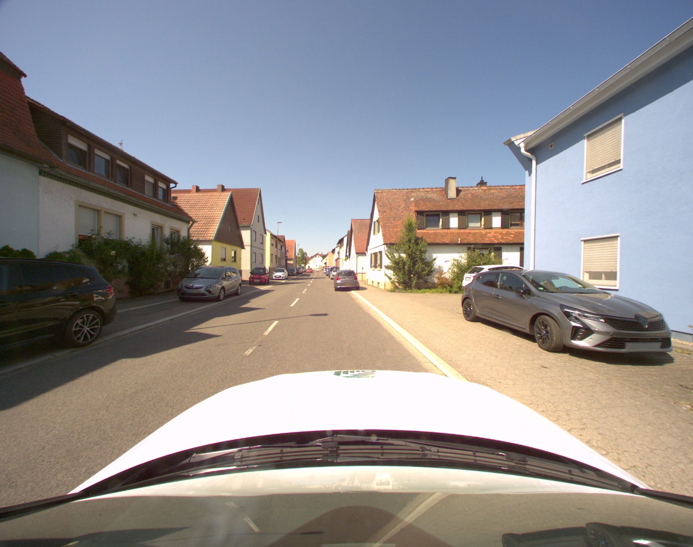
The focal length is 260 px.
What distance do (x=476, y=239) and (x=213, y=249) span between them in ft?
64.9

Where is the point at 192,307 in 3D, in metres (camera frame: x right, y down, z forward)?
(-6.01, 1.34, 9.83)

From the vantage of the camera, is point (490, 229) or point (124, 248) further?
point (490, 229)

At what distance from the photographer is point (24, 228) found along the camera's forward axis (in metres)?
7.93

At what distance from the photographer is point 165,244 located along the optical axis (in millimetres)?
14770

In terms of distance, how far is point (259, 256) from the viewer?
3576 centimetres

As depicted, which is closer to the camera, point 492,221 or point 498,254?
point 498,254

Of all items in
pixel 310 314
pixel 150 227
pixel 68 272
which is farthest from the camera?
pixel 150 227

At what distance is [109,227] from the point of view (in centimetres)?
1121

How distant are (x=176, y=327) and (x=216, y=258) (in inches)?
648

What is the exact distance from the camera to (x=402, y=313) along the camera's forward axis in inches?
319

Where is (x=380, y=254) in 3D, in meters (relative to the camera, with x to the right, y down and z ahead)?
(2.20, -1.26, 19.43)

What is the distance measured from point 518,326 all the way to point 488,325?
3.79 ft

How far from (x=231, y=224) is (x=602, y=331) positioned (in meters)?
26.5

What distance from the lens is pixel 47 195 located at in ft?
28.1

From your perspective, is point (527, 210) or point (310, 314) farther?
point (527, 210)

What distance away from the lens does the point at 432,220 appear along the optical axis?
1831 centimetres

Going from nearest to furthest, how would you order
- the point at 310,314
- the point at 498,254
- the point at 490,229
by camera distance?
the point at 310,314, the point at 498,254, the point at 490,229

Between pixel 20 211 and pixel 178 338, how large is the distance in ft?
23.8

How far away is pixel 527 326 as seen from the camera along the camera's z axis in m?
5.03

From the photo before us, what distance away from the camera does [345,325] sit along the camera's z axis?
6.70m

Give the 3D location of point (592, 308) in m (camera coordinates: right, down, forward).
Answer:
(3.79, 0.57, 4.08)

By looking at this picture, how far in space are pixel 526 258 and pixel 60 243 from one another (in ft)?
53.2
